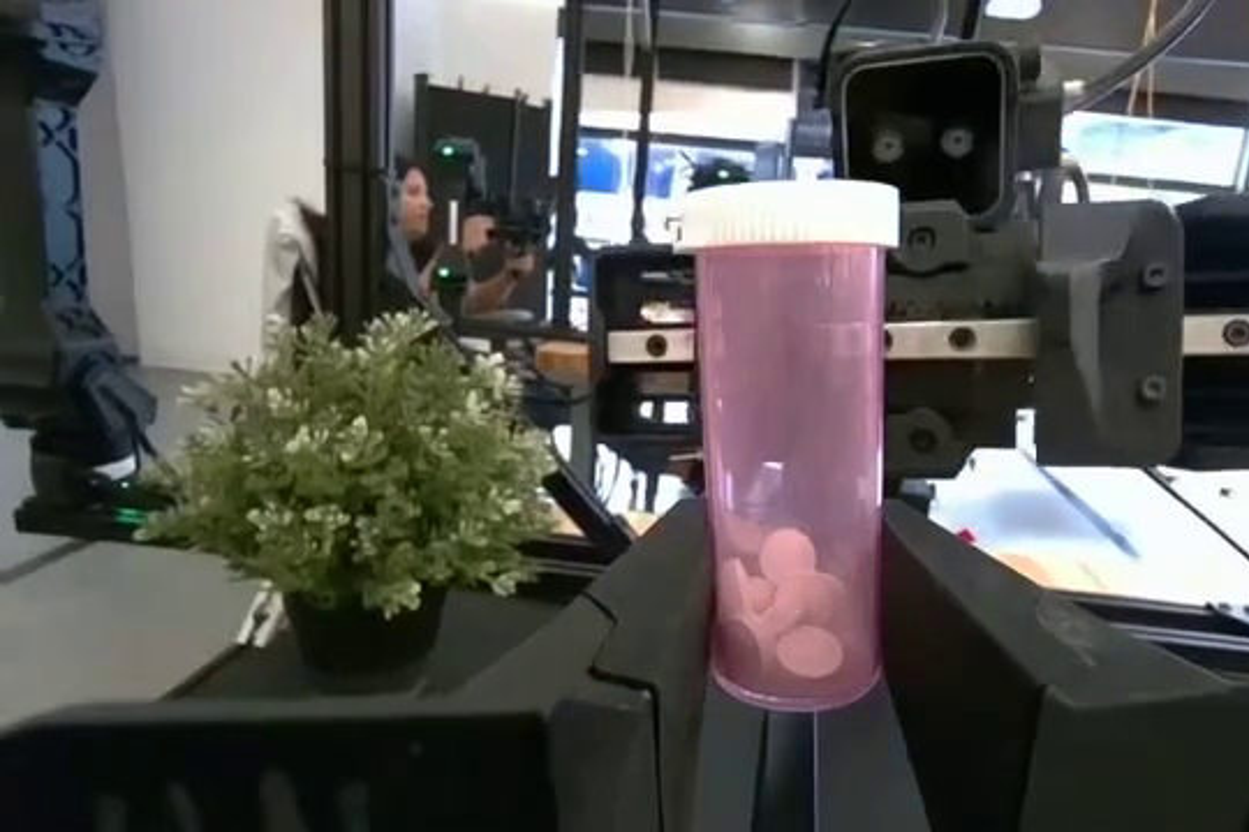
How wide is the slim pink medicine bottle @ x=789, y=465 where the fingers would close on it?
2.1 cm.
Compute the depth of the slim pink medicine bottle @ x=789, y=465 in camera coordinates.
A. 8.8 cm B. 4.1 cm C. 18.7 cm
A.
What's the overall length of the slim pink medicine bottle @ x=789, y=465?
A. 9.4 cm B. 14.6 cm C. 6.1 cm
C.
